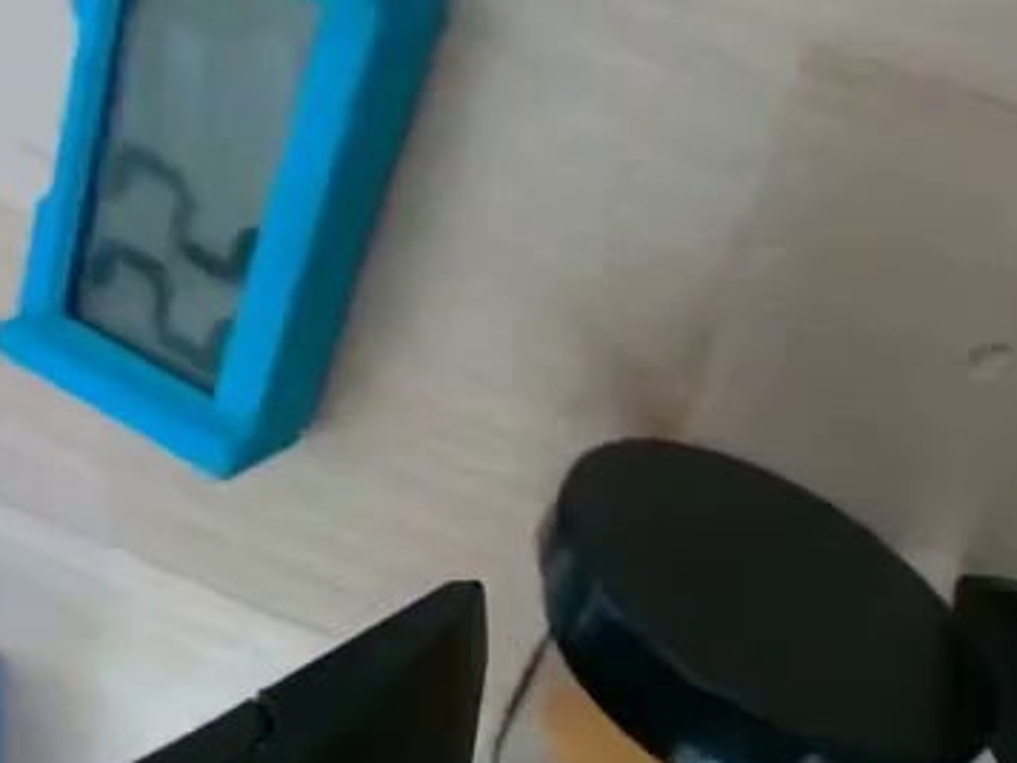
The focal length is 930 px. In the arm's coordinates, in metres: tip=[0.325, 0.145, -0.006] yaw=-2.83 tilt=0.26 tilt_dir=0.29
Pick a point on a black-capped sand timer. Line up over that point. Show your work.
Black-capped sand timer: pixel (732, 667)
Going straight down, the gripper lands at: (735, 622)
Error right in the image: about 0.004 m
Error up in the image: about 0.011 m (as if seen from straight overhead; perspective puts the point's pixel below the landing spot)
Image right, in the arm's axes = (cos(yaw), sin(yaw)) = (cos(-2.83), sin(-2.83)) = (-0.952, -0.307)
Image up, in the arm's axes = (-sin(yaw), cos(yaw)) = (0.307, -0.952)
Move = error right * image right + error up * image up = 0.004 * (-0.952, -0.307) + 0.011 * (0.307, -0.952) = (0.000, -0.012) m
Target = tip + move = (0.325, 0.145) + (0.000, -0.012) = (0.325, 0.133) m
Length of the move = sqrt(0.000^2 + (-0.012)^2) = 0.012 m
Already lined up (within 0.02 m)? 0.012 < 0.02, so yes
